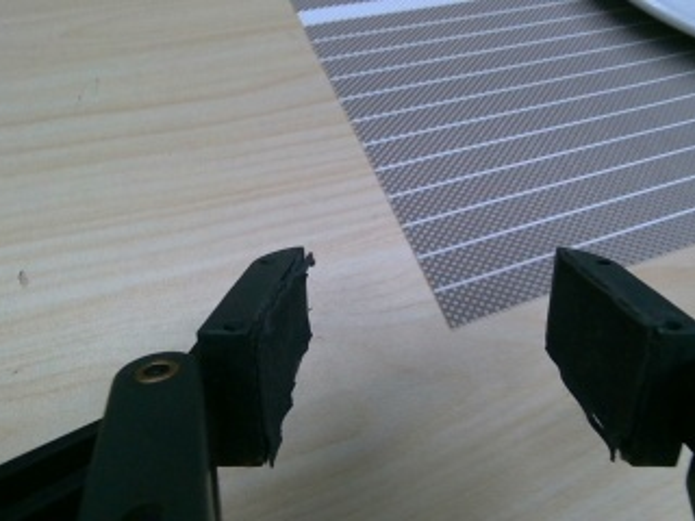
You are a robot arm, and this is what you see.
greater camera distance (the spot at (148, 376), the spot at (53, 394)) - The spot at (53, 394)
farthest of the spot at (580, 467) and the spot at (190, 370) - The spot at (580, 467)
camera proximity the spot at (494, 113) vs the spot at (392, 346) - The spot at (392, 346)
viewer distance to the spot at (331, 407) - 0.125 m
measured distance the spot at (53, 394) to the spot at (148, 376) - 0.078 m
